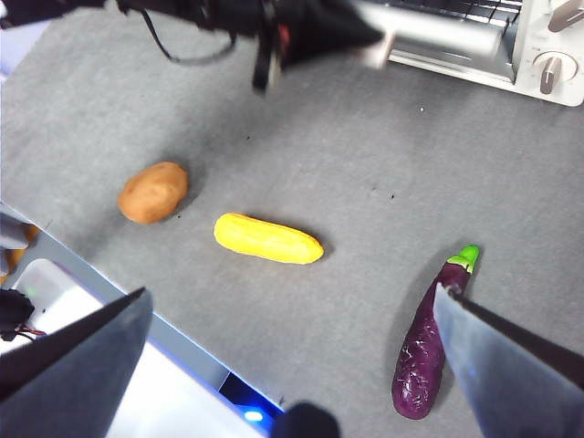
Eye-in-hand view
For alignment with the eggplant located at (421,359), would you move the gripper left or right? right
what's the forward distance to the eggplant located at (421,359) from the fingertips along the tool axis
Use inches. 7.6in
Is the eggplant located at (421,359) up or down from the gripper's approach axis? down
